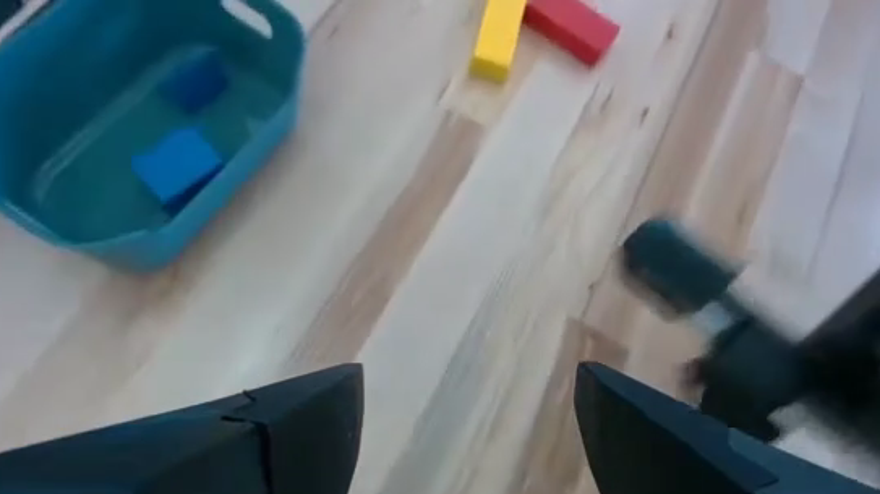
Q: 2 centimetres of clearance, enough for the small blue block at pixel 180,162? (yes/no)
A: No
